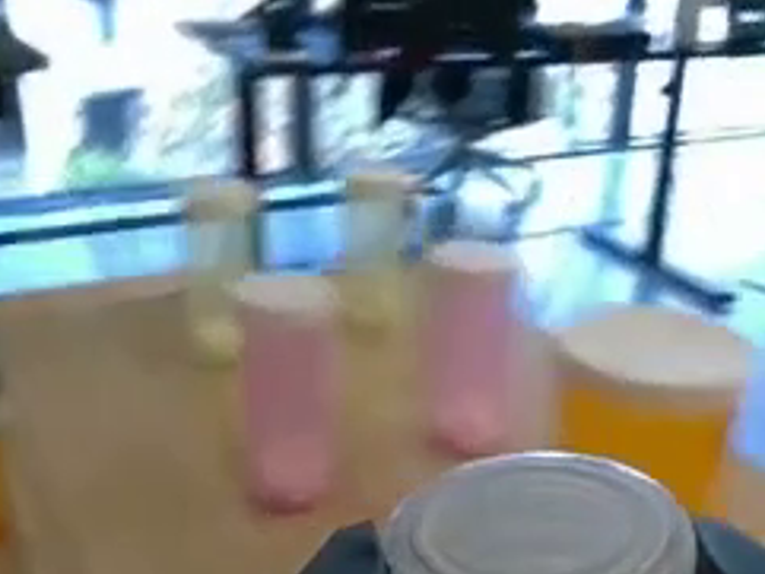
In a y-up frame laid over the photo, is the y component of the offset vector from the yellowish bottle seen at (x=220, y=204) toward the white cap seen at (x=658, y=353) negative or positive?

Negative

If the picture were mirrored horizontally, on which side of the white cap seen at (x=658, y=353) would the pink bottle seen at (x=284, y=299) show up, left or right?

Right

Would light from a torch held at the yellowish bottle seen at (x=220, y=204) have to travel left or right across the picture to reach the white cap seen at (x=658, y=353)?

Right

To drag a selection box from the center of the white cap seen at (x=658, y=353) to the center of the yellowish bottle seen at (x=220, y=204) in top-origin pixel coordinates, would the y displacement be positive or negative?

Negative

Suppose someone insists the white cap seen at (x=658, y=353) is not farther from the camera than the yellowish bottle seen at (x=220, y=204). Are they wrong or right?

Right

